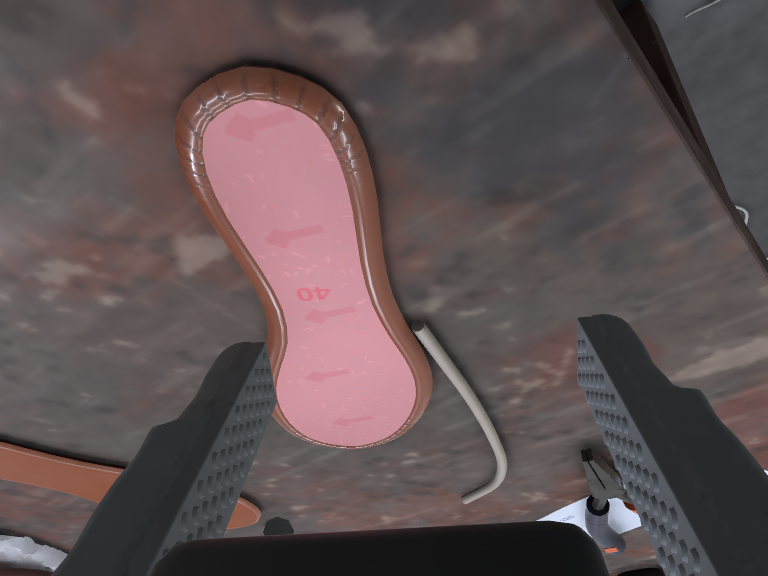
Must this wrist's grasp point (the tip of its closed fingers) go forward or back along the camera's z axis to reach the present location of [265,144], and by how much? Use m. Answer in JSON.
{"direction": "forward", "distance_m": 0.041}

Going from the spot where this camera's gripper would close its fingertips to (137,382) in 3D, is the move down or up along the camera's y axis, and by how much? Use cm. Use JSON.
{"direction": "down", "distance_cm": 2.9}

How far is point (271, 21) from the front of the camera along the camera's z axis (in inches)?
7.15

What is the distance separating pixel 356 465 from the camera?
1.416 feet

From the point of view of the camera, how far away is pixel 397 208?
0.241 metres

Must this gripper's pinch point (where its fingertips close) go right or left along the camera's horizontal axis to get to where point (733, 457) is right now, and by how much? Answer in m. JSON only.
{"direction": "right", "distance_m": 0.043}

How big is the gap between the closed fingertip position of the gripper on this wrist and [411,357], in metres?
0.145

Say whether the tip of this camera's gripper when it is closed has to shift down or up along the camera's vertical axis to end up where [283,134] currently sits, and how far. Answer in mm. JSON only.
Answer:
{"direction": "up", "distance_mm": 63}

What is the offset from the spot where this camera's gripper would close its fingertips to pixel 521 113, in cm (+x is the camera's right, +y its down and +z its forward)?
(3.2, -7.0, 4.0)

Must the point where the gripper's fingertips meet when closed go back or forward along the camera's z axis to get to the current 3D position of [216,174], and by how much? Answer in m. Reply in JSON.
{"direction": "forward", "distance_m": 0.050}

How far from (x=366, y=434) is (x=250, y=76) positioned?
0.774 ft

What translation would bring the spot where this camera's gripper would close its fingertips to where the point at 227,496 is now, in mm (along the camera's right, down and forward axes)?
(-38, 21, -39)

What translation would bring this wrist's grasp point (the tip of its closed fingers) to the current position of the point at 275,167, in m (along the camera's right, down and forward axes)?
(-0.043, -0.055, 0.048)

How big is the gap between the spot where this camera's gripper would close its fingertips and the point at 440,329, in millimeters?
139

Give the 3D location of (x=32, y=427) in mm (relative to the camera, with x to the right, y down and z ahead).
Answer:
(-191, 76, 378)

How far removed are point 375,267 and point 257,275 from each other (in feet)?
0.145

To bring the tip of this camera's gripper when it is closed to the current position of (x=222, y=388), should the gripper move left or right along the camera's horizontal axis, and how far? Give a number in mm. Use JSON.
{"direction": "left", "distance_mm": 43}

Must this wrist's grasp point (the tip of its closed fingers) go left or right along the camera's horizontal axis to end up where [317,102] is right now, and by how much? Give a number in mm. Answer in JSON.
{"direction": "left", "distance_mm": 28}

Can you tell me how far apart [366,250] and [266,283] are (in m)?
0.043

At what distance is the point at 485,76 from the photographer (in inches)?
7.75
